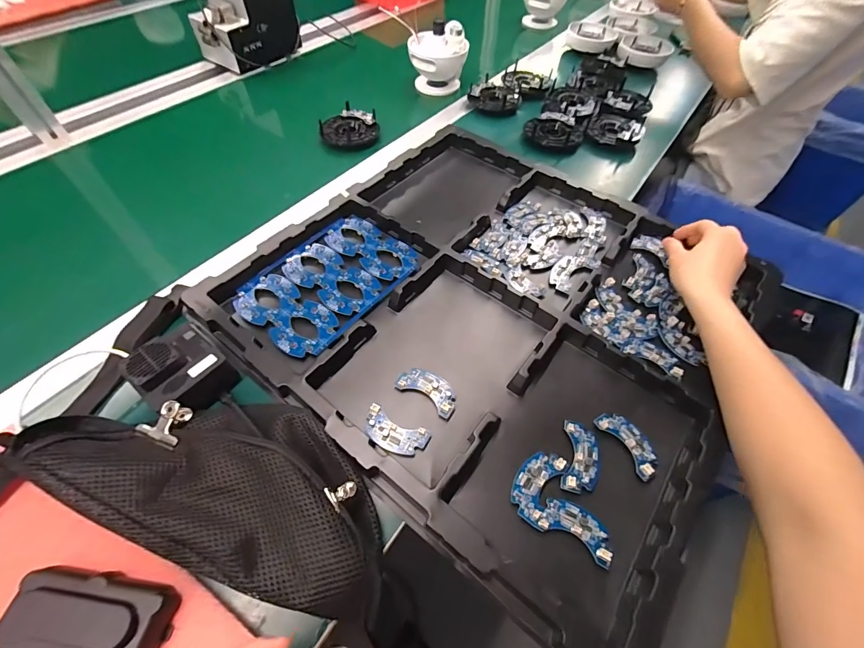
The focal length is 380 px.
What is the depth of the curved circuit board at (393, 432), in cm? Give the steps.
Edge pixels: (366, 418), (425, 448)
Physical size ≈ 6.2 cm
Apparent size = √((425 - 366)² + (448 - 418)²) = 66 px
Distance from the camera = focal length · physical size / apparent size = 380 · 6.2 / 66 = 35.7 cm
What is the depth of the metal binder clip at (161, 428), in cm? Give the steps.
Edge pixels: (176, 401), (154, 441)
Physical size ≈ 3.9 cm
Apparent size = √((176 - 154)² + (441 - 401)²) = 46 px
Distance from the camera = focal length · physical size / apparent size = 380 · 3.9 / 46 = 32.2 cm
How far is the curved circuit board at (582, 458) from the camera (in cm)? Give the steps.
Edge pixels: (580, 423), (576, 493)
Physical size ≈ 6.5 cm
Apparent size = √((580 - 576)² + (493 - 423)²) = 70 px
Distance from the camera = focal length · physical size / apparent size = 380 · 6.5 / 70 = 35.3 cm
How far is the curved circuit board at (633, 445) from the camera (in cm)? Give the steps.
Edge pixels: (602, 414), (654, 475)
Physical size ≈ 7.7 cm
Apparent size = √((654 - 602)² + (475 - 414)²) = 80 px
Distance from the camera = focal length · physical size / apparent size = 380 · 7.7 / 80 = 36.6 cm
